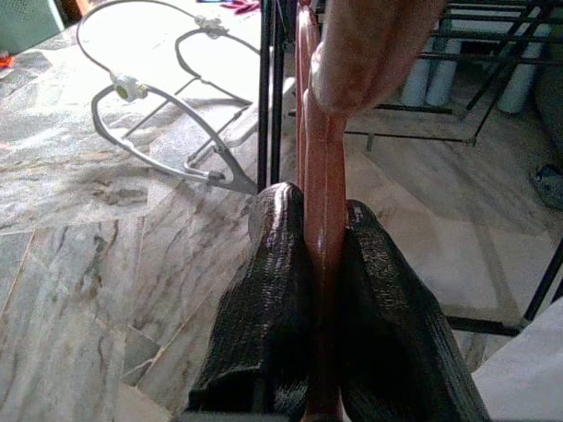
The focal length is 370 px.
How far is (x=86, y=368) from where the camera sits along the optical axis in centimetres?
81.1

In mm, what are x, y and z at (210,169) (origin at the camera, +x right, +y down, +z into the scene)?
(-219, -130, 1165)

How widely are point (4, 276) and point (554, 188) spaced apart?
4.888 feet

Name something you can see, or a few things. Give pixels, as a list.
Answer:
- salmon-red hanger [322, 167]

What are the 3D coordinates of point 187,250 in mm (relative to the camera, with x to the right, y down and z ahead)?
(-246, 103, 990)

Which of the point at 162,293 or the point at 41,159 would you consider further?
the point at 41,159

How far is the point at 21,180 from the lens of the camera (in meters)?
1.168

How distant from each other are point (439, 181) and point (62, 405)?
1092mm

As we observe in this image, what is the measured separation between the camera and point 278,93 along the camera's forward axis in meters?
0.654

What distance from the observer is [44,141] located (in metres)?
1.277

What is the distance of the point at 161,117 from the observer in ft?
4.384

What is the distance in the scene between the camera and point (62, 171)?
118.2 cm

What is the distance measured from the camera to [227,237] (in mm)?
1012

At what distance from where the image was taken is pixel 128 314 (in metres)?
0.883

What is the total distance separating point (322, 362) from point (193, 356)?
2.721ft

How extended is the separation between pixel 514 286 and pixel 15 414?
1130mm

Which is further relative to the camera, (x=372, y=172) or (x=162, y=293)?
(x=372, y=172)

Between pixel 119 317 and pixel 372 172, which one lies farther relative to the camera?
pixel 372 172
